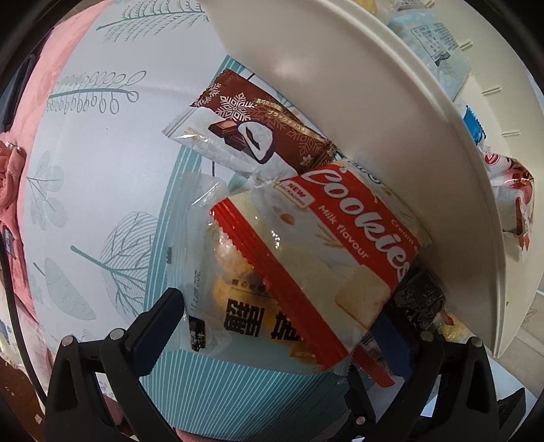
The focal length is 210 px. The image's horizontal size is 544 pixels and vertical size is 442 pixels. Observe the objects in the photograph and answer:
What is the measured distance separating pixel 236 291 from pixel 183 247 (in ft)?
0.12

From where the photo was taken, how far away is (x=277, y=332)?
3.14 inches

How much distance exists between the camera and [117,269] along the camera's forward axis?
0.359ft

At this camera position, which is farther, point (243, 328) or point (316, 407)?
point (316, 407)

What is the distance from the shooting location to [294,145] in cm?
10.2

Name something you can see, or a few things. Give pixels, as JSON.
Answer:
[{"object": "clear cake packet", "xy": [238, 306]}]

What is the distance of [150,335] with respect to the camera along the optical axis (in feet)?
0.21

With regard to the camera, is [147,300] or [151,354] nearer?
[151,354]

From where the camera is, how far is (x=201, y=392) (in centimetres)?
13.2

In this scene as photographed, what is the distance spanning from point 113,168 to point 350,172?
0.443 feet

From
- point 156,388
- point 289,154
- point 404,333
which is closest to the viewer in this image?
point 404,333

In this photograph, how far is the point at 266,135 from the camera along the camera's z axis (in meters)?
0.10

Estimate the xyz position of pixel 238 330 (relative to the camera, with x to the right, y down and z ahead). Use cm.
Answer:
(-1.4, 4.3, 8.3)

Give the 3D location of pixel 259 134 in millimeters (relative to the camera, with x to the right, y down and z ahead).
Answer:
(-6, -50, 101)

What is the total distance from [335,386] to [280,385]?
0.05 m

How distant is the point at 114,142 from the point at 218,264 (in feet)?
0.34

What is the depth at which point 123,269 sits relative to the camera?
0.360 feet

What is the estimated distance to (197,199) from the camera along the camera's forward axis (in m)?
0.10
